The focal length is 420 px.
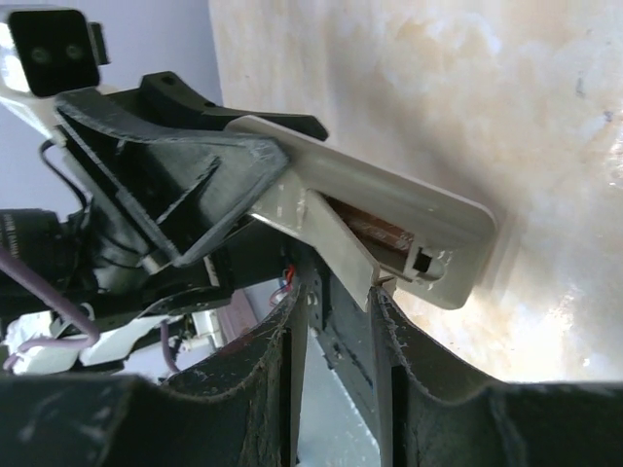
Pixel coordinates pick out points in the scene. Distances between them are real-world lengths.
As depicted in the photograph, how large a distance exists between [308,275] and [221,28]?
1.046 feet

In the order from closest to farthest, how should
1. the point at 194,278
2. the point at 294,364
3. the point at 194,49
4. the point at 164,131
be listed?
the point at 294,364, the point at 164,131, the point at 194,278, the point at 194,49

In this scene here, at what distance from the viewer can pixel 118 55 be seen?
1.873ft

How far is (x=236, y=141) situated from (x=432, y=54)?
8.9cm

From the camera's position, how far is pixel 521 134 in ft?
0.45

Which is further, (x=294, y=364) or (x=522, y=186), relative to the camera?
(x=522, y=186)

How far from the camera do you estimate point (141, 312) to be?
346 millimetres

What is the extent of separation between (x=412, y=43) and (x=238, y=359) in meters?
0.15

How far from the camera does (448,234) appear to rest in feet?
0.53

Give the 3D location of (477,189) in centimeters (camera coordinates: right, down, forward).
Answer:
(6.7, -1.8, 16.4)

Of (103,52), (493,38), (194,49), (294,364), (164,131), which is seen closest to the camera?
(294,364)

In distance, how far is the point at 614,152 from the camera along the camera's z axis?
0.356 feet

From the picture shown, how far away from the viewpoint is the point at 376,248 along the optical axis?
178mm

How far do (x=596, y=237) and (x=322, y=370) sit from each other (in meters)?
0.36

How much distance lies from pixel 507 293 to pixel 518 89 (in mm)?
78

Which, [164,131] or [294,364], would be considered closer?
[294,364]

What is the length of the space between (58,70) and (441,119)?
20.4 centimetres

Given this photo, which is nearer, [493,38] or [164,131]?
[493,38]

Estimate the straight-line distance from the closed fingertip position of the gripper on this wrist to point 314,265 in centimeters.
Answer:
21.3

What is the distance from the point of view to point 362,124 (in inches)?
9.43

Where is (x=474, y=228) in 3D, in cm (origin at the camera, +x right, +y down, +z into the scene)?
(6.2, -0.2, 15.6)

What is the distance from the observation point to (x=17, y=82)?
0.23 metres

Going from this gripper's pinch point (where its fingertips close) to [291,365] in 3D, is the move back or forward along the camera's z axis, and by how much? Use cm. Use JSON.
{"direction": "back", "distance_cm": 5.0}

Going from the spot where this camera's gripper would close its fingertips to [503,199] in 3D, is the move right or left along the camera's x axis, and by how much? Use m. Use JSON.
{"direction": "right", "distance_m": 0.062}

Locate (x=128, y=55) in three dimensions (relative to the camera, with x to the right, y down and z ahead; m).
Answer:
(-0.239, -0.234, 0.575)

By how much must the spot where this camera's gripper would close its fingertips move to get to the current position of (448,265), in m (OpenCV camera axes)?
(0.046, -0.009, 0.017)

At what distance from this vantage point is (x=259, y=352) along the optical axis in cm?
8.8
